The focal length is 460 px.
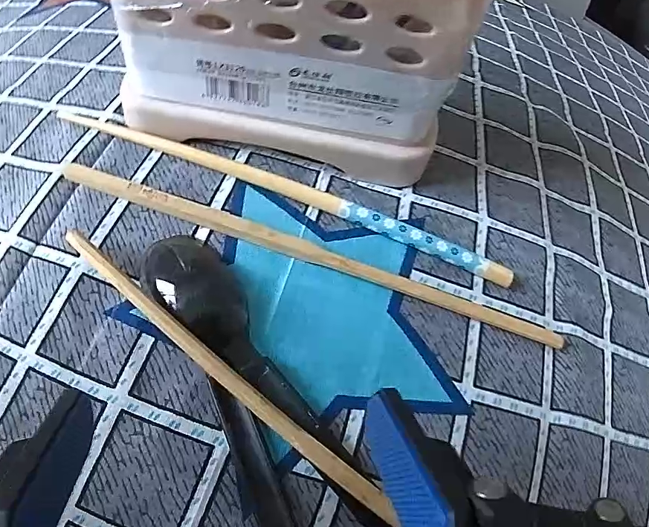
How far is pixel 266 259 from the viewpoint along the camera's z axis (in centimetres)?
17.6

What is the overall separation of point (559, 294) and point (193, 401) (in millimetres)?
167

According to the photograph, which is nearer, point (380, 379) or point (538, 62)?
point (380, 379)

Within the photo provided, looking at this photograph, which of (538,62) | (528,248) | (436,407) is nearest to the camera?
(436,407)

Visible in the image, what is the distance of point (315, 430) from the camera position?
0.142 meters

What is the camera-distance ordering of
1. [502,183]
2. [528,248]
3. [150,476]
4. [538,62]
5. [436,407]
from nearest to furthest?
[150,476], [436,407], [528,248], [502,183], [538,62]

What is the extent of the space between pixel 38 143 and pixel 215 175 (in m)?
0.097

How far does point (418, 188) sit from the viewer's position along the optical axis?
0.213 m

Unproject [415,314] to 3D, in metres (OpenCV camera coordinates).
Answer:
(0.036, 0.019, 0.175)

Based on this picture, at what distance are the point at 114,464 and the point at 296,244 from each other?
10.4cm

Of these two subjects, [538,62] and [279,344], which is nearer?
[279,344]

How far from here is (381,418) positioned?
107 millimetres

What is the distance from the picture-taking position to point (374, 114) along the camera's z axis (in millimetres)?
182

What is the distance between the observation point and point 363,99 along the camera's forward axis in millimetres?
176

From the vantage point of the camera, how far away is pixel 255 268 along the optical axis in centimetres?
17.3

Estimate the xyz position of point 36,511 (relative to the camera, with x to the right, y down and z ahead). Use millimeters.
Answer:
(-50, 46, 62)

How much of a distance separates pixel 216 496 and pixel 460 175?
0.184m

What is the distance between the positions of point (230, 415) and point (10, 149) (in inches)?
6.83

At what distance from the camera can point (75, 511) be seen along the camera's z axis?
0.112 metres

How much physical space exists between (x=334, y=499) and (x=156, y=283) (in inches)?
3.81

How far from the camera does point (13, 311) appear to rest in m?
0.143

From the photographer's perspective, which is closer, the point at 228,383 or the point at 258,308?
the point at 228,383

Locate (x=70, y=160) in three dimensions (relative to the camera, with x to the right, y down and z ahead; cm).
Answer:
(-11.6, -5.0, 18.6)
